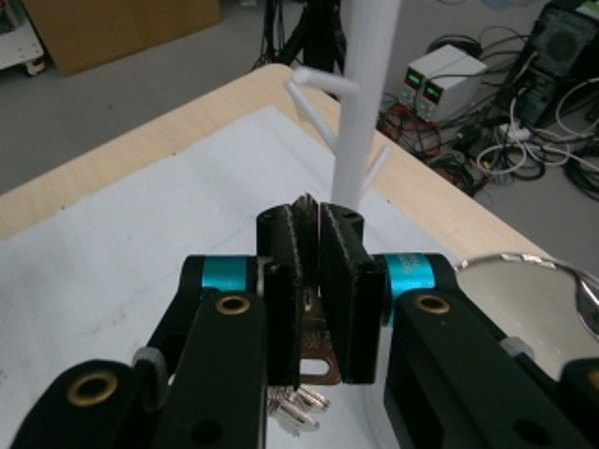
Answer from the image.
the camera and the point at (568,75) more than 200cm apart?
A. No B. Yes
A. No

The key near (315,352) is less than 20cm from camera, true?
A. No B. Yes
B. Yes

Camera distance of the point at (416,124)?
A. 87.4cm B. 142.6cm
B. 142.6cm

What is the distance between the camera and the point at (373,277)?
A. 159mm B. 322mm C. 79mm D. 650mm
C. 79mm

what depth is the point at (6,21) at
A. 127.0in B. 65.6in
B. 65.6in

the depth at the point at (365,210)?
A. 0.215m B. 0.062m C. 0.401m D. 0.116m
C. 0.401m

